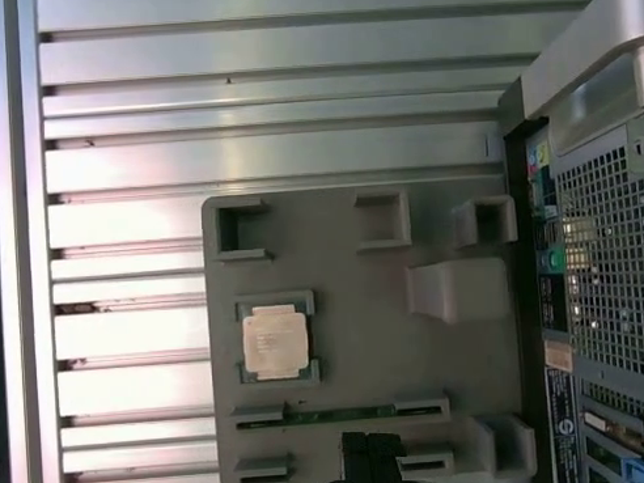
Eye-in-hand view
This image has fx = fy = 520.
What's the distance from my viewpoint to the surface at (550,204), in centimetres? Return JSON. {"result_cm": 32.9}
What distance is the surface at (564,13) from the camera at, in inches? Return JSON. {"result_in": 15.1}
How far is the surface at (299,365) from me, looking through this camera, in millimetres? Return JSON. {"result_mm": 347}
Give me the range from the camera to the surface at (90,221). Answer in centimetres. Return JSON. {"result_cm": 37.5}
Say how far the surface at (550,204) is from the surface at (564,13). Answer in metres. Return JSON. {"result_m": 0.160}
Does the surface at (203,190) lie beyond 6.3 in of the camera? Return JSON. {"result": true}
